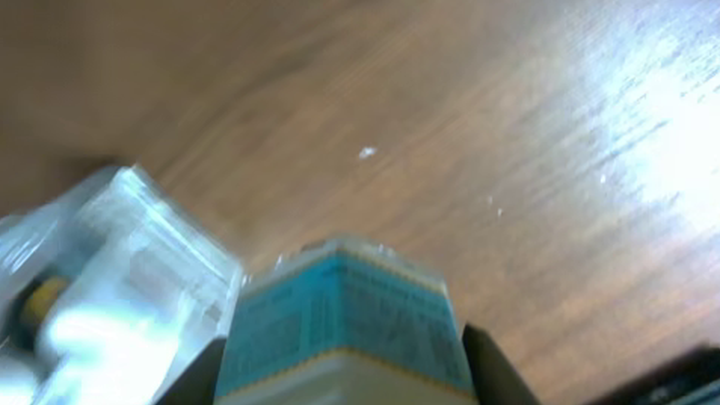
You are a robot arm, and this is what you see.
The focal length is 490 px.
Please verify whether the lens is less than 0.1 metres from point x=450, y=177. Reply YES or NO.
NO.
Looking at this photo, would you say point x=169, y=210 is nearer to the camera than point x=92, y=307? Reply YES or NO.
NO.
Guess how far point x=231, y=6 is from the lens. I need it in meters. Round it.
0.24 metres.
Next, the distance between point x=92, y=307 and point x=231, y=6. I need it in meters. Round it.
0.16 metres.
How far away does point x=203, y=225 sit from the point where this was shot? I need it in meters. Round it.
0.30 metres.
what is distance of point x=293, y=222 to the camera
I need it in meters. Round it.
0.30 metres.
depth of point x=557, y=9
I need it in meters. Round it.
0.24 metres.
